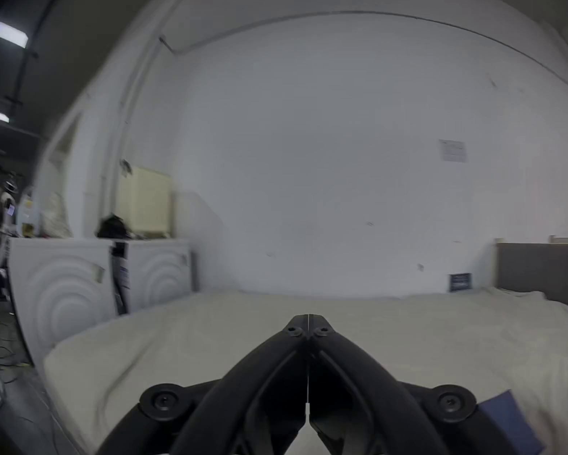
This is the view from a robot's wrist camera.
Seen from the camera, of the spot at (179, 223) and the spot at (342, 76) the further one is the spot at (179, 223).
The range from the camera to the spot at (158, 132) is 127.0cm.
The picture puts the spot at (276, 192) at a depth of 102.5cm.
